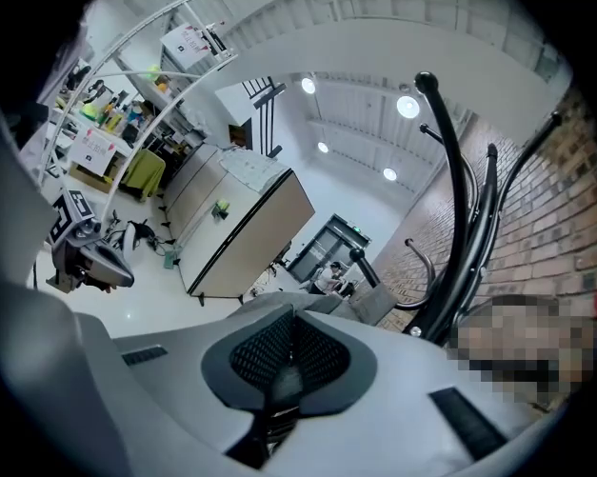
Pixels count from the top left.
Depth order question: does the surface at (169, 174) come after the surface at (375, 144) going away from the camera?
No.

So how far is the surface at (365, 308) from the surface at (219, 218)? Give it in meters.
Approximately 1.65 metres.

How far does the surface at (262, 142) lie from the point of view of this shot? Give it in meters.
Looks like 3.43 metres.

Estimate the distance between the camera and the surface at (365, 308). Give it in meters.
The camera is 0.13 metres from the surface at (365, 308).

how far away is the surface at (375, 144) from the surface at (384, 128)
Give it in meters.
Around 0.54 metres, point to point.

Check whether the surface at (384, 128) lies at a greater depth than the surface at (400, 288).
Yes.

